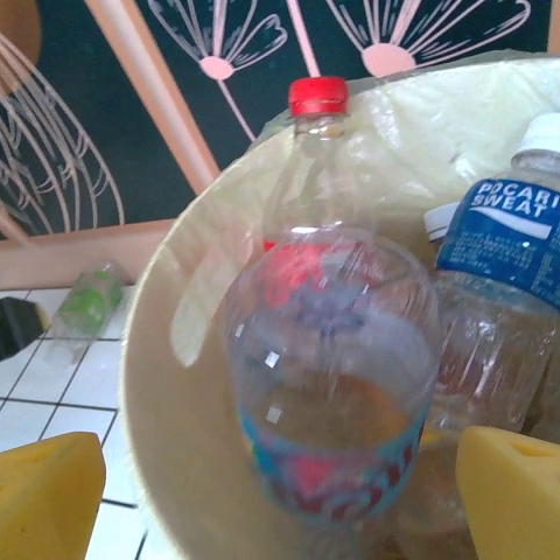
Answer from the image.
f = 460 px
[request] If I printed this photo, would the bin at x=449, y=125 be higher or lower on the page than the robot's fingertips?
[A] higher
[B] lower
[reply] [A] higher
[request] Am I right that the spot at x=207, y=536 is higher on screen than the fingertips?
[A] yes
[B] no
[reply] [B] no
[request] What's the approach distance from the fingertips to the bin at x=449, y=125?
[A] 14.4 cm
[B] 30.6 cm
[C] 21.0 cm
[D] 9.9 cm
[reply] [C] 21.0 cm
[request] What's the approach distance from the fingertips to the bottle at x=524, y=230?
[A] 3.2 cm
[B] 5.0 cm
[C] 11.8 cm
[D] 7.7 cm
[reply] [C] 11.8 cm
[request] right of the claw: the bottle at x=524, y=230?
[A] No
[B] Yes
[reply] [B] Yes
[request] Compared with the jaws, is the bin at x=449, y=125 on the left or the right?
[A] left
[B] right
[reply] [B] right
